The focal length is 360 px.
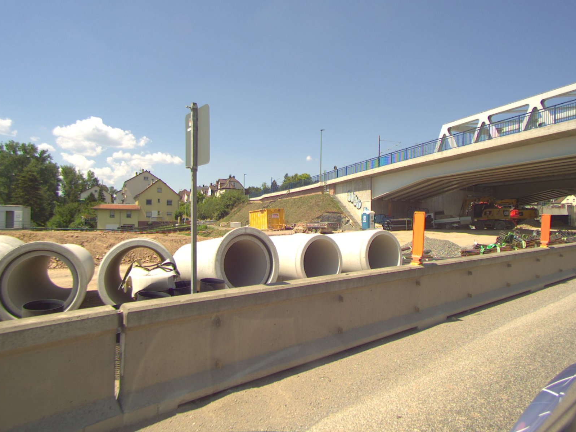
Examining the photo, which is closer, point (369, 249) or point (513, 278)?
point (513, 278)

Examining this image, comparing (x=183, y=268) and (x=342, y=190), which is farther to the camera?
(x=342, y=190)

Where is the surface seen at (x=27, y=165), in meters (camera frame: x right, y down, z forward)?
(-54.21, -10.01, 71.15)

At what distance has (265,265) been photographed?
690 centimetres

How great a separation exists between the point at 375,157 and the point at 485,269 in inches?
1549

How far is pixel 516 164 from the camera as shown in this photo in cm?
3145

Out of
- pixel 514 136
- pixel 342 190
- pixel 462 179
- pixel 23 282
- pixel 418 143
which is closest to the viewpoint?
pixel 23 282

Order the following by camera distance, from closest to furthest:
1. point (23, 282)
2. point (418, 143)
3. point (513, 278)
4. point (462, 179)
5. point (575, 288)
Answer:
point (23, 282)
point (513, 278)
point (575, 288)
point (418, 143)
point (462, 179)

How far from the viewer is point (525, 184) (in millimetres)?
60880

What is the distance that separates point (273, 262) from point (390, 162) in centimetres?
3702

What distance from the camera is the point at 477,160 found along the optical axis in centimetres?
3258

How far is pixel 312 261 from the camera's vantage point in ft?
26.5

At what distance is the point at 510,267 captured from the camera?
668cm

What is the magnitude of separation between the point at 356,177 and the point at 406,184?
9.07 m

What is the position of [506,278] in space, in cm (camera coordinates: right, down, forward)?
(389, 107, 664)

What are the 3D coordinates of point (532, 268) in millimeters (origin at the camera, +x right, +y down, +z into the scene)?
(4852, 1002, 7416)

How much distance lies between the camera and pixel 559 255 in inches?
334

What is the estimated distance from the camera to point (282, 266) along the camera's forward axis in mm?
7259

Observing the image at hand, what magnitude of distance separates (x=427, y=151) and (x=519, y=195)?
35.6m

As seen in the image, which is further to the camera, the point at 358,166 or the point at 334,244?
the point at 358,166

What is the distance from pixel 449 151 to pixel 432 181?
32.0ft

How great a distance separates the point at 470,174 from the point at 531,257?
3350cm

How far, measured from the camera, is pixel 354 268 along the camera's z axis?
7.47m
